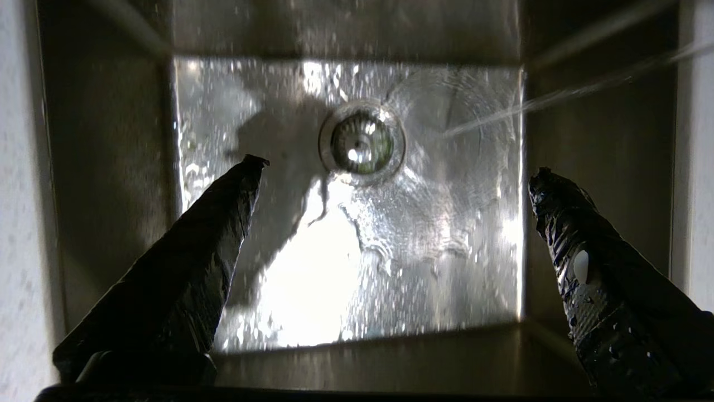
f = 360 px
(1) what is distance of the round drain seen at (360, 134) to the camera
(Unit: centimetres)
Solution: It's roughly 48.5 cm from the lens.
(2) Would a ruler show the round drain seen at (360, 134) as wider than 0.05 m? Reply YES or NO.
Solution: YES
